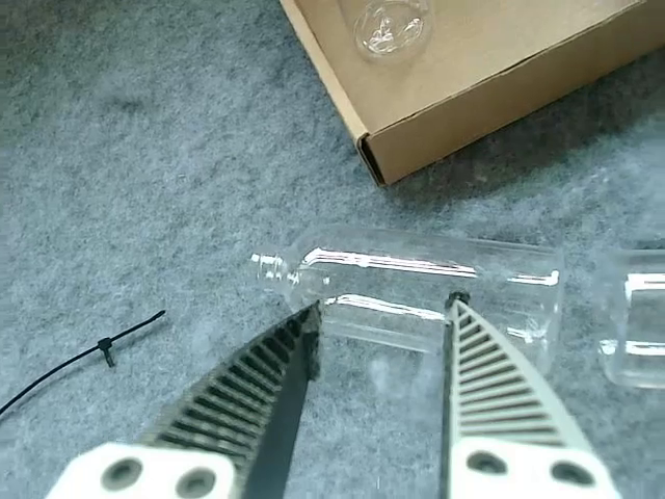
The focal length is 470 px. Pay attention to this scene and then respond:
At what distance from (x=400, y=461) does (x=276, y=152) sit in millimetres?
146

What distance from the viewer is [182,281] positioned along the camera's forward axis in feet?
0.735

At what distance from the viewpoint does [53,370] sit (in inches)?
9.04

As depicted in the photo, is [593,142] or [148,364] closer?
[593,142]

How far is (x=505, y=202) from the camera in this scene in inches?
7.41

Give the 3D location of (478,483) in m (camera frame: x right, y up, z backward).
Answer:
(0.022, -0.036, -0.072)

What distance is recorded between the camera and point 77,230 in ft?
0.833

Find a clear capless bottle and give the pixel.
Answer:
(415, 279)

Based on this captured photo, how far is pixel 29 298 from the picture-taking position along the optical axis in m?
0.250

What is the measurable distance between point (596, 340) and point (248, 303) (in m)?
0.138

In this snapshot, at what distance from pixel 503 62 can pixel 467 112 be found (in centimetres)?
5.1

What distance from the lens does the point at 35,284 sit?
0.252 metres

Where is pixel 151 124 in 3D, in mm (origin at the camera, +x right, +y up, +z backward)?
(-100, 69, -260)

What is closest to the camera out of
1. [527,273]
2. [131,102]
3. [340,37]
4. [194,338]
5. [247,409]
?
[247,409]

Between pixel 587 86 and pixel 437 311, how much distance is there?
110mm

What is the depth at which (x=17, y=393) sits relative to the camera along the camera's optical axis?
23.4 centimetres

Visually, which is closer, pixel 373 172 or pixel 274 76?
pixel 373 172

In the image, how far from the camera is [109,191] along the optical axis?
25.5 cm
